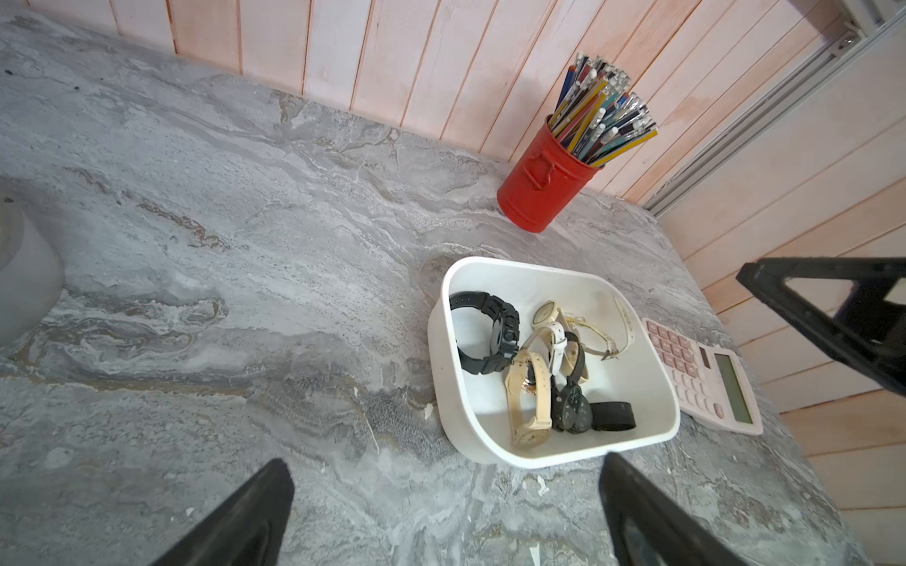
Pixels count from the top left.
Tell me the gap between the fingertips and the chunky black watch at pixel column 505, row 335. Give it in m.

Approximately 0.187 m.

Tell me the gap between the fingertips and the beige watch at pixel column 530, row 433. Give it in m.

Approximately 0.184 m.

